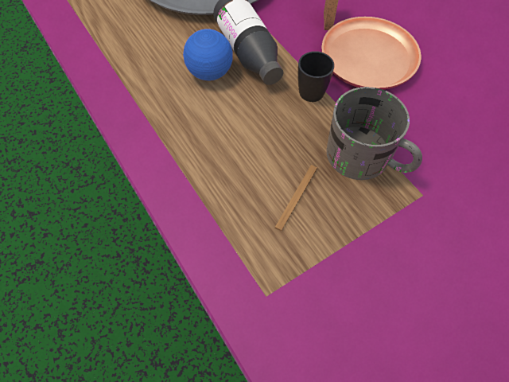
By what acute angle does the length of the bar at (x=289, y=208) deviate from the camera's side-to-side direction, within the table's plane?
roughly 61°
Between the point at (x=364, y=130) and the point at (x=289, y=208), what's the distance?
roughly 6.0in
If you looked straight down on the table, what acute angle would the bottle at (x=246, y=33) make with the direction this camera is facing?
roughly 25°
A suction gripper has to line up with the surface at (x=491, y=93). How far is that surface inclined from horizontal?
roughly 0°
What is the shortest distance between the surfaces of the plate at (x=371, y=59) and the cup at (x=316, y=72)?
roughly 0.7in
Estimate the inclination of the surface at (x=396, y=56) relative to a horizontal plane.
roughly 0°
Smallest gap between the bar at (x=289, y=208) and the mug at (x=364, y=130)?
roughly 0.8in
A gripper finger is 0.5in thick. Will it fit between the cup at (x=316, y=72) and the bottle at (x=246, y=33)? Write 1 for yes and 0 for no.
1
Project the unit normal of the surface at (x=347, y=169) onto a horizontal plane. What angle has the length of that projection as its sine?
roughly 88°
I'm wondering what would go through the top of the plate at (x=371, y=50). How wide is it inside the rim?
roughly 5.3in
